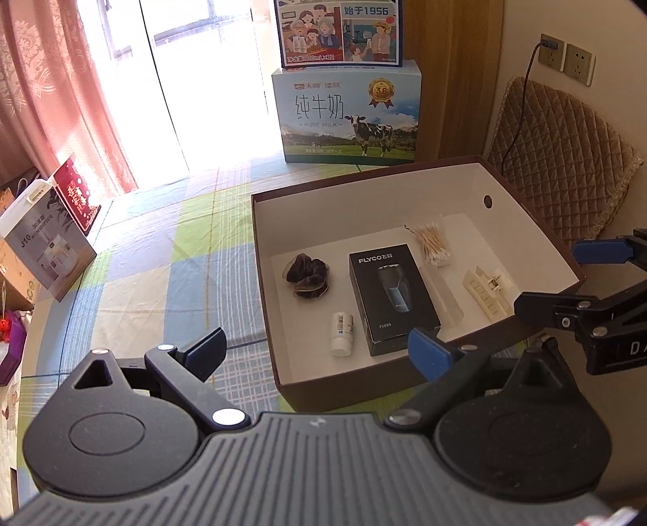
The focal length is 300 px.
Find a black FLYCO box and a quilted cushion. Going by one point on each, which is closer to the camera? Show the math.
Black FLYCO box: pixel (394, 302), depth ≈ 33.4 cm
Quilted cushion: pixel (569, 163), depth ≈ 49.9 cm
Compare the depths: 33.4 < 49.9
Answer: black FLYCO box
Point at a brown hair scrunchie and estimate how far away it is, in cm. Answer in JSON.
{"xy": [308, 274], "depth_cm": 39.4}
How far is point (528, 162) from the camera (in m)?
0.628
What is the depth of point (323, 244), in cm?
46.2
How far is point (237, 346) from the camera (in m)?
0.367
